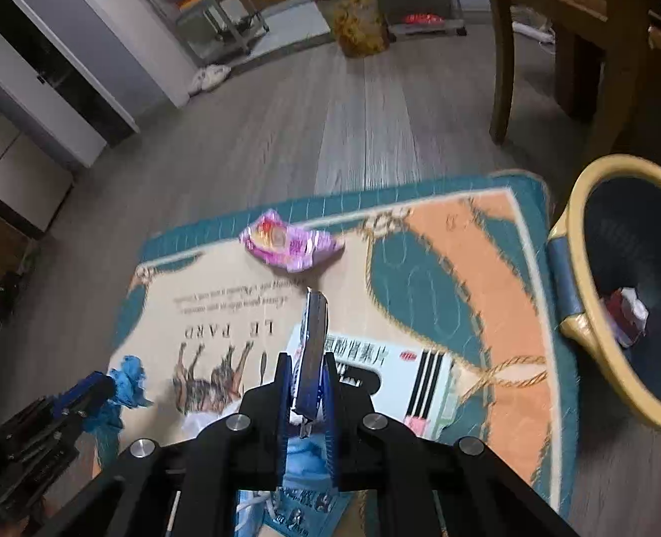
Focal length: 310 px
Q: Tell me how far into the scene the point at (255,98) sits, measured from the camera. [millimeters] Tell me briefly.
A: Estimated at 1090mm.
Q: Of the point at (199,189) and the point at (225,80), is the latter farther from the camera? Write 1 for yes and 0 for no.
A: 1
Q: The point at (252,480) closer than the point at (540,196)? Write 1 for yes and 0 for no.
A: 1
Q: Can you tell how far the point at (570,317) is from the camera in millimeters? Answer in a sentence.
A: It's roughly 166mm from the lens.
Q: For this image, determine the depth of the point at (142,187). [millimeters] Tell me briefly.
A: About 1076mm from the camera.
